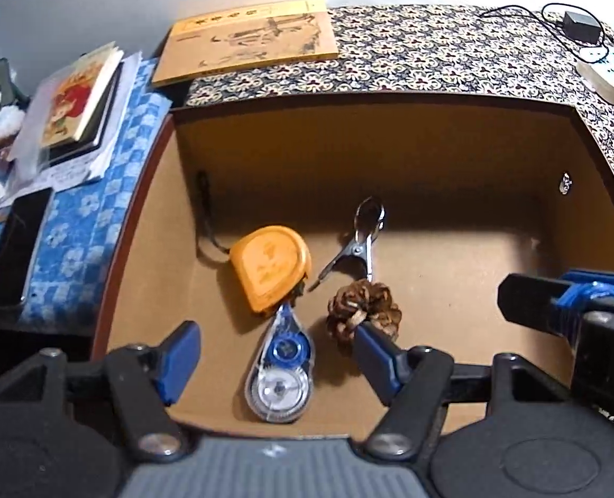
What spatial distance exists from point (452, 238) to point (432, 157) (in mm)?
69

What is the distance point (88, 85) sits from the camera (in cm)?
46.4

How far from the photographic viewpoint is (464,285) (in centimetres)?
28.9

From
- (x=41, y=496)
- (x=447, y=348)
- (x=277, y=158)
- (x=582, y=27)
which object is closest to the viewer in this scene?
(x=41, y=496)

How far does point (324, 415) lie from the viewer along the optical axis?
0.822 feet

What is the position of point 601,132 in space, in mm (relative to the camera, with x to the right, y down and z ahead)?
(361, -135, 364)

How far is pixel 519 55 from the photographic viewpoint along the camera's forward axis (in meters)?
0.449

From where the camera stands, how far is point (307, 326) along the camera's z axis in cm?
28.5

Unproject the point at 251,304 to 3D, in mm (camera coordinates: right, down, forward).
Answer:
(-39, 40, 278)

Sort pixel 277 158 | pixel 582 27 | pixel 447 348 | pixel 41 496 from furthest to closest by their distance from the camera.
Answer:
pixel 582 27
pixel 277 158
pixel 447 348
pixel 41 496

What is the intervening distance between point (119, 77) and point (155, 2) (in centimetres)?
14.4

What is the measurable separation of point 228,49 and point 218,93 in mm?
87

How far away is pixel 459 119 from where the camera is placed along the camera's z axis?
0.867 ft

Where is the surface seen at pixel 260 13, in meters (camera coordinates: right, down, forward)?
(-0.066, -0.361, 0.524)

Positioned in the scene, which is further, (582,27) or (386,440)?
(582,27)

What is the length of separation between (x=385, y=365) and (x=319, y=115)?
0.211m

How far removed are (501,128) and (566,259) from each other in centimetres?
11.9

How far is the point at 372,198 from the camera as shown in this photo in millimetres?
314

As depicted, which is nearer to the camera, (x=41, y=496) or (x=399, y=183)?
(x=41, y=496)

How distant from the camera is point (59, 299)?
33.0 centimetres

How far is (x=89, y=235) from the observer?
0.366m

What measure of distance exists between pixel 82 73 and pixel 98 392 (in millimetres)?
578
